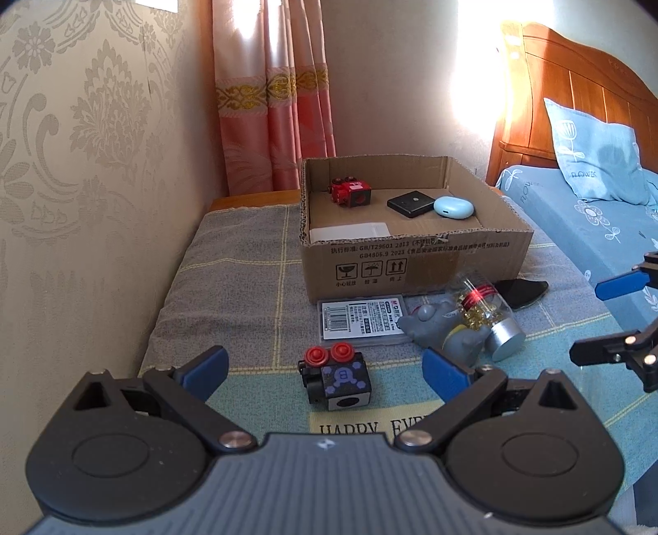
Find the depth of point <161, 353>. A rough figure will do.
26 cm
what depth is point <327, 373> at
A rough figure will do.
22 cm
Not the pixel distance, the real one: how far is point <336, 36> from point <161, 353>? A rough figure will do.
109 cm
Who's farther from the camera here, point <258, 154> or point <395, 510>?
Point <258, 154>
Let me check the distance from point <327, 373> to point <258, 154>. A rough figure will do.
47 cm
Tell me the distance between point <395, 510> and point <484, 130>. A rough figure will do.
138 cm
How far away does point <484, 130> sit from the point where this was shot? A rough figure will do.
106 cm
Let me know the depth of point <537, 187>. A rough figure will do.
81 cm
